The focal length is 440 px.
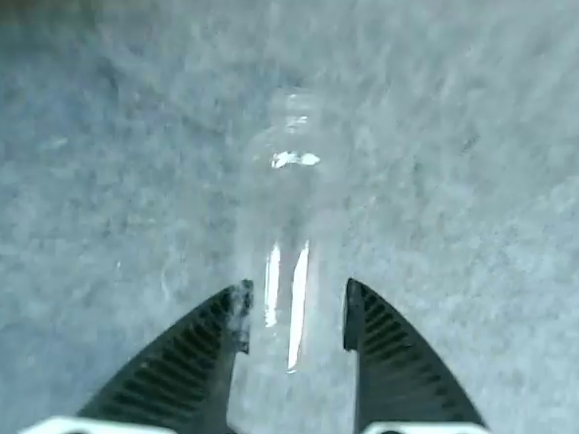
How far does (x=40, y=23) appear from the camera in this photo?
179 millimetres

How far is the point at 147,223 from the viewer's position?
0.196 m

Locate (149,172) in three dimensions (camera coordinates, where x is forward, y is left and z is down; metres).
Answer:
(0.192, 0.060, -0.019)

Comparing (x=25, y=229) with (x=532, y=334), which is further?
(x=532, y=334)

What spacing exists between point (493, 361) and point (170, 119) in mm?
191

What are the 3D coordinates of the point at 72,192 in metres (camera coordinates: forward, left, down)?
(0.191, 0.093, -0.011)

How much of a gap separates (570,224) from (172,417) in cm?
20.3

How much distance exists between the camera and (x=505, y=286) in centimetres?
21.2

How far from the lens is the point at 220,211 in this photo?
197 millimetres

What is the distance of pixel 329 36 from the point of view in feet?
0.613

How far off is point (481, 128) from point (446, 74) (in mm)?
29

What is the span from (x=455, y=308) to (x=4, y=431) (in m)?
0.222

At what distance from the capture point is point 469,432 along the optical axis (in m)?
0.074

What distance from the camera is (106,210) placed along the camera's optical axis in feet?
0.635

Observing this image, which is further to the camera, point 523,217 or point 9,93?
point 523,217

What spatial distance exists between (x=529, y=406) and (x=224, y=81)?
0.709 feet

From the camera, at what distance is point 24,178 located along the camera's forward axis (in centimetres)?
18.9

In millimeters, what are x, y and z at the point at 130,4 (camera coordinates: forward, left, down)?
(180, 64, -86)

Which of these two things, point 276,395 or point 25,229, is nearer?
point 25,229

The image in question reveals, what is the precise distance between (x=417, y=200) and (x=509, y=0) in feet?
0.311

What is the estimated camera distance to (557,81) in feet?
0.646
